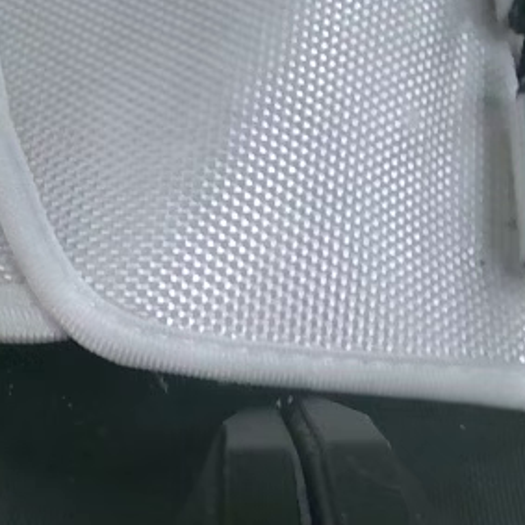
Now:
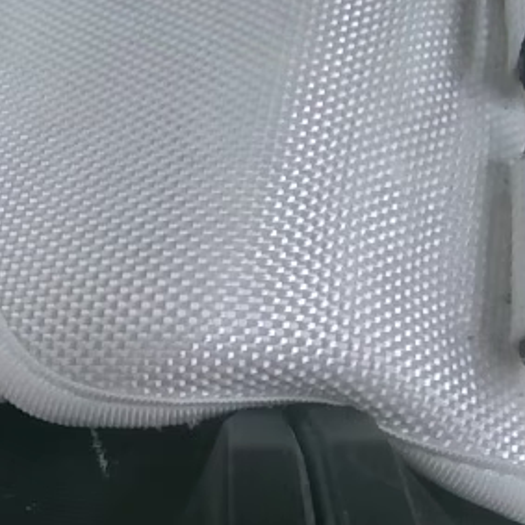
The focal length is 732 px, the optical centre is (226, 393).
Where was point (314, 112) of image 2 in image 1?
[325, 55]
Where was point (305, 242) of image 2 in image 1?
[323, 185]
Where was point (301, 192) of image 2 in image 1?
[317, 136]
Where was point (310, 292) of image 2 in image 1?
[330, 232]
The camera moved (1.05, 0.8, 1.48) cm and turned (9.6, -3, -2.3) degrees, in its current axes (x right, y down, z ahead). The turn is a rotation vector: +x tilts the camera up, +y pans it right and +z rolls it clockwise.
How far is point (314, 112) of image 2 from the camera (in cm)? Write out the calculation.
Match in image 1: (325, 55)
Lens distortion: small
Corrected for the turn = (325, 55) rotated by (-9.6, 3, 2.3) degrees = (368, 197)
Shift in y = 197 - 112 = 85 px
Pixels from centre = 197 - 393 = -196 px
Depth = (focal length * move down - pixels from centre * move ahead) / shift = (732 * 0.8 - (-196) * 1.48) / 85 = (585.6 - (-290.08)) / 85 = 875.68 / 85 = 10.3 cm
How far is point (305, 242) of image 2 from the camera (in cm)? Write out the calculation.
Match in image 1: (323, 185)
Lens distortion: small
Corrected for the turn = (323, 185) rotated by (-9.6, 3, 2.3) degrees = (364, 316)
Shift in y = 316 - 242 = 74 px
Pixels from centre = 316 - 393 = -77 px
Depth = (focal length * move down - pixels from centre * move ahead) / shift = (732 * 0.8 - (-77) * 1.48) / 74 = (585.6 - (-113.96)) / 74 = 699.56 / 74 = 9.5 cm
